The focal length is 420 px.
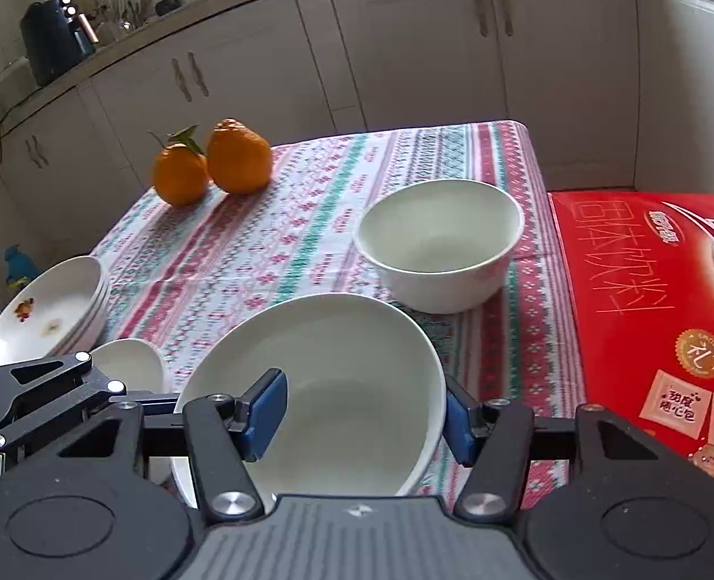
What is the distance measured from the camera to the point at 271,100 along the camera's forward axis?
1066 mm

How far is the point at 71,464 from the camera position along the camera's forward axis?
56mm

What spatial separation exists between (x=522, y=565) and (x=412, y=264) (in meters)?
0.277

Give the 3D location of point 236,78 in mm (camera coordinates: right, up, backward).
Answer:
(-332, 579, -1031)

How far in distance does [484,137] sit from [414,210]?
0.228 meters

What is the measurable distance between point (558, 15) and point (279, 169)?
79.4 centimetres

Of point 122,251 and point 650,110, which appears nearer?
point 122,251

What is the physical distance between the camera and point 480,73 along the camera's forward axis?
92.1cm

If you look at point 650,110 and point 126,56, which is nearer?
point 650,110

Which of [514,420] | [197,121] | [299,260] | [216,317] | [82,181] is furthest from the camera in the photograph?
[82,181]

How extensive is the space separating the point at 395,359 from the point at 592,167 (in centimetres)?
114.3

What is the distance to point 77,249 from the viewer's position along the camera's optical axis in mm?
1625

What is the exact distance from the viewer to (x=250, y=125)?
1.128 metres

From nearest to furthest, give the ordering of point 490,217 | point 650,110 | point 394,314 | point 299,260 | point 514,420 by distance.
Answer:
point 514,420 → point 394,314 → point 490,217 → point 299,260 → point 650,110

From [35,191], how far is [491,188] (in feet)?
6.231

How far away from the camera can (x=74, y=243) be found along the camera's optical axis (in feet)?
5.254

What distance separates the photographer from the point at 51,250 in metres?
1.651

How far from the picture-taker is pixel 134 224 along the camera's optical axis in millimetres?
528

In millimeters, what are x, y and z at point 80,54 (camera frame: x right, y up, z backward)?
(-956, 806, -1067)

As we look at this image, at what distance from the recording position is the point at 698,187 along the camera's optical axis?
63.6 centimetres

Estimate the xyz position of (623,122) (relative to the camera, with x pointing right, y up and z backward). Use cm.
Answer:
(70.7, 44.1, -90.5)

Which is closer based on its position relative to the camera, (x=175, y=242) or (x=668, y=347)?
(x=668, y=347)

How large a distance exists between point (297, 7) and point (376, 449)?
105.8cm
